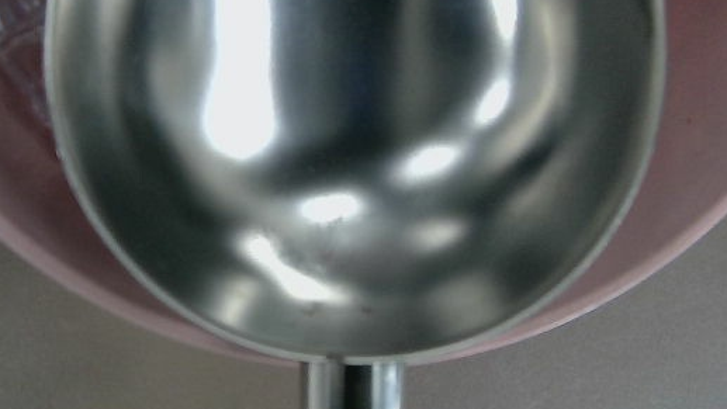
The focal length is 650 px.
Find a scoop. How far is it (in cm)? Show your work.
Pixel: (355, 99)
Edges: (83, 205), (627, 205)
Span in the image = 627 - 83 = 544 px
Physical span ≈ 9.6 cm
Depth = focal length × physical span / span in the image = 650 × 9.6 / 544 = 11.5 cm
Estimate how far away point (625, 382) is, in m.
0.267
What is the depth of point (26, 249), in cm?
11.5
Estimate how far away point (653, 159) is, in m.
0.148
